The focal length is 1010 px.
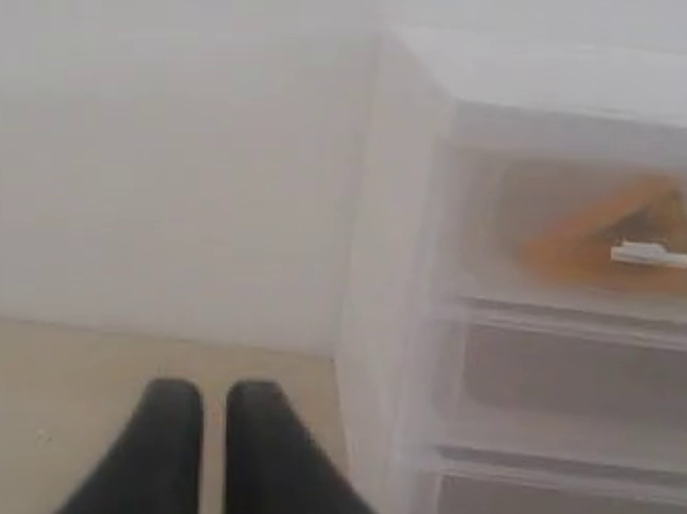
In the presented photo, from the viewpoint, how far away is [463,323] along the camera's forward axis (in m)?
0.466

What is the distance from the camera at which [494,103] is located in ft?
1.382

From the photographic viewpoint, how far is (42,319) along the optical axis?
728 millimetres

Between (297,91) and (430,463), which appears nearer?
(430,463)

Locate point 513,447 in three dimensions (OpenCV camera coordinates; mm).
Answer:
(79, 89, 493)

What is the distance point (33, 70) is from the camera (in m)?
0.670

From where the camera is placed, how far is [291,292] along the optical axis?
0.728m

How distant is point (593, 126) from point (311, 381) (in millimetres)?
343

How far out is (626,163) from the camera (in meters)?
0.428

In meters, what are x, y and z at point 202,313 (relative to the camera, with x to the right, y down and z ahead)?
(-0.102, 0.041, 0.730)

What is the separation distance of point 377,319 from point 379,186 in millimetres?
95

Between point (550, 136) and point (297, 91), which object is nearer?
point (550, 136)

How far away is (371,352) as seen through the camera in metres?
0.568

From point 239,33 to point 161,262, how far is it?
172 millimetres

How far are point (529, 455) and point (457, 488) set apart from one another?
0.124 feet

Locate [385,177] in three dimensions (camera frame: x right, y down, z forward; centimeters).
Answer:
(2.4, -4.6, 59.0)

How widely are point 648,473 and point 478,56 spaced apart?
231 mm

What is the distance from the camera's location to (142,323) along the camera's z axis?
0.730 metres

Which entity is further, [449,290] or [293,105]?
[293,105]

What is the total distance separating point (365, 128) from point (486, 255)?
0.823ft

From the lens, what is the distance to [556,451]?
1.629 feet
